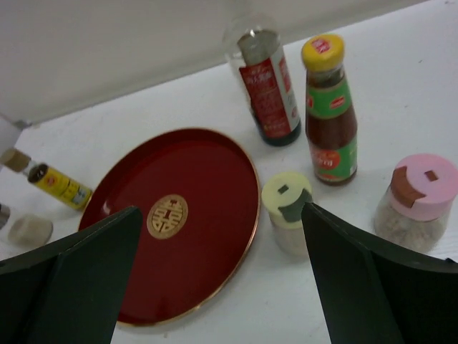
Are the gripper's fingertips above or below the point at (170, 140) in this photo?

below

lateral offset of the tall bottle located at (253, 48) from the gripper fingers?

1.2 inches to the right

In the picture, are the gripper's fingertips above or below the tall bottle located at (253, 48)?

below

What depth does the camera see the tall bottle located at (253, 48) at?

roughly 11.7 inches

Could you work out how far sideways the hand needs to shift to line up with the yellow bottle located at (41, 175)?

11.0 inches to the left

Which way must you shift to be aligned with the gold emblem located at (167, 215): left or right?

left

